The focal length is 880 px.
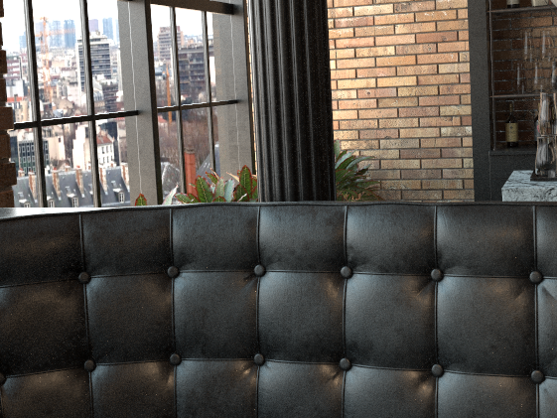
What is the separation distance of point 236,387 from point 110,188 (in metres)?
2.19

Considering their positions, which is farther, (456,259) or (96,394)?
(96,394)

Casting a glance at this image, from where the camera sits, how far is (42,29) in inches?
130

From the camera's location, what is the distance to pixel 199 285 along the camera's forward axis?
1.78 meters

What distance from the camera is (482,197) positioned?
600 centimetres

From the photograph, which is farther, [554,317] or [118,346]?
[118,346]

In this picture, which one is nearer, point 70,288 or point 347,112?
point 70,288

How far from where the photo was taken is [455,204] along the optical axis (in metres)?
1.65

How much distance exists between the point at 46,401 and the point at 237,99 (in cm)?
356

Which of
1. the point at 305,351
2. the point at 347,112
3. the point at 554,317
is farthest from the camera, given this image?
the point at 347,112

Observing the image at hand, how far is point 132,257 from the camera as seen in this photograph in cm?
179

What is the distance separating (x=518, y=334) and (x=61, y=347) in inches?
34.4

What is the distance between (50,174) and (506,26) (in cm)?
391

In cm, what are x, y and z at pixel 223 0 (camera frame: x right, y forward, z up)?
(-31, 497, 119)

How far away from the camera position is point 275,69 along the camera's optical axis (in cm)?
215

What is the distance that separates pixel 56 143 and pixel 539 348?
7.58 feet

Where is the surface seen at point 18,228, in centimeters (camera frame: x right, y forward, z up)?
(-52, 175, -4)

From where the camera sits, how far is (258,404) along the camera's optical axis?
5.73ft

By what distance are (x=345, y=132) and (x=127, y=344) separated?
4.62 m

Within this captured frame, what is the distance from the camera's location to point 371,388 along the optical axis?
1.67 meters

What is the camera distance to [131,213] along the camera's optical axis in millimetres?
1805

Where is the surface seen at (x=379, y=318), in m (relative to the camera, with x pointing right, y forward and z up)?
(0.19, 1.67, -0.20)

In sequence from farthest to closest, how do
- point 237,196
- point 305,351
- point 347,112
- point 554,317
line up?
1. point 347,112
2. point 237,196
3. point 305,351
4. point 554,317
